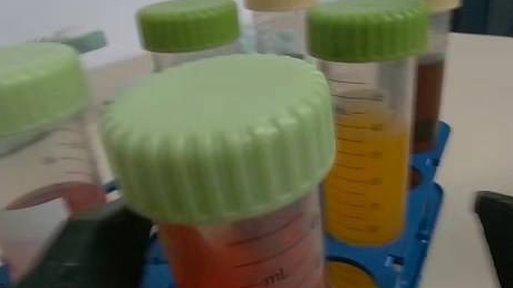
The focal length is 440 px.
[request] I'm about to grab the green cap @ (224, 138). How wide is it?
(1) 3 cm (2) 1 cm (3) 2 cm (4) 6 cm
[reply] (1)
[request] Estimate the camera's range to the green cap @ (224, 138).
(1) 9 cm (2) 4 cm (3) 6 cm (4) 15 cm
[reply] (3)
